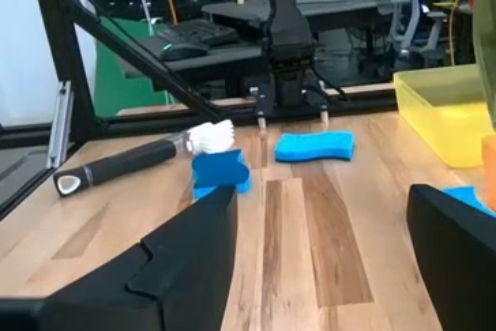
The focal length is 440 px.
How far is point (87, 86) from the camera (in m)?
0.761
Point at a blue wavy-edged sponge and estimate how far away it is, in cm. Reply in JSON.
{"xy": [220, 170], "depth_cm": 56.9}
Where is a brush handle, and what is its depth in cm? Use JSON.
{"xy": [75, 180], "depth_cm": 57.8}
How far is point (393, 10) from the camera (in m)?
1.227
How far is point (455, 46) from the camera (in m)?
2.714
